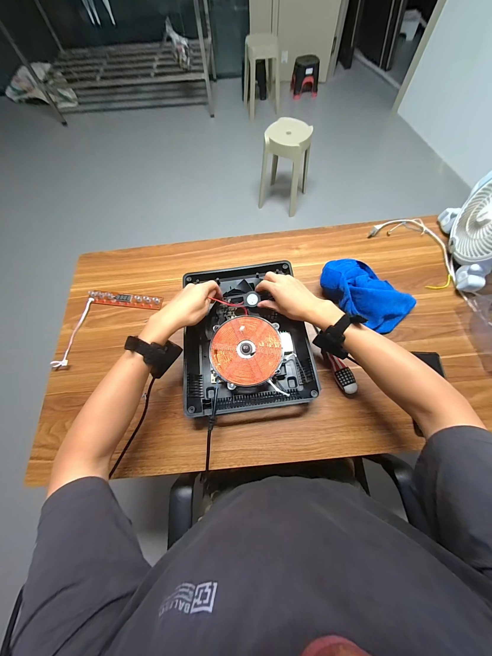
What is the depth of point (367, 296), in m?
0.509
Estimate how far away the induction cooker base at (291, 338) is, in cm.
52.9
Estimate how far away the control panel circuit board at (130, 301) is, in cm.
62.3
